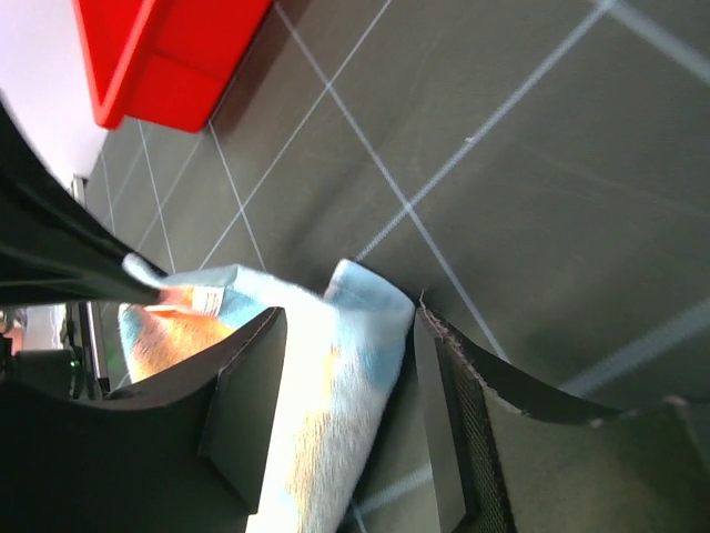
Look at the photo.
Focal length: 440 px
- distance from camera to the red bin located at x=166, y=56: 29.9 centimeters
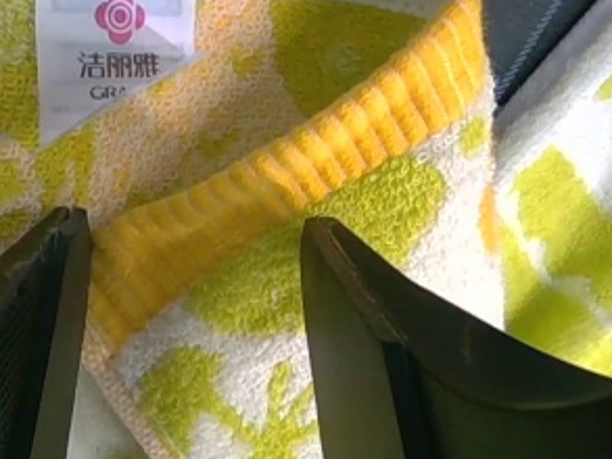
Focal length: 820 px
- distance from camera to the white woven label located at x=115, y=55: 14.1 centimeters
